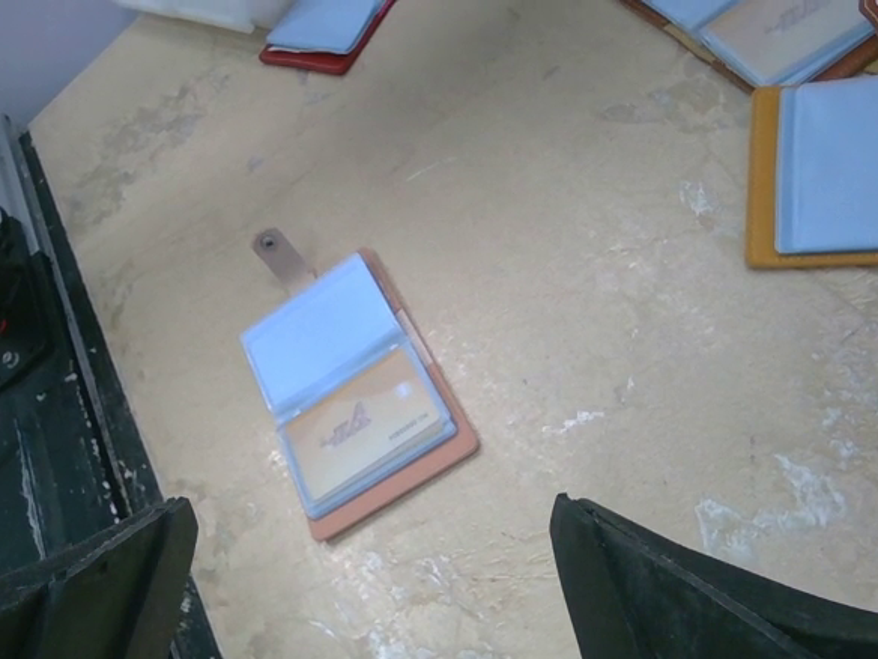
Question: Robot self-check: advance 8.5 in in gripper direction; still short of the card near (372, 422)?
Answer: no

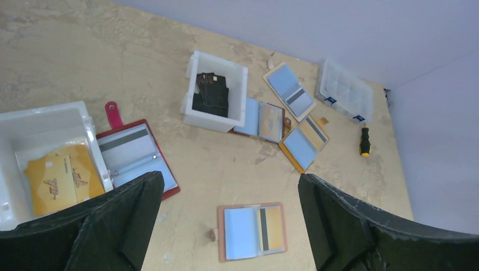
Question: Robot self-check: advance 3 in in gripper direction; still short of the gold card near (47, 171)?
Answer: yes

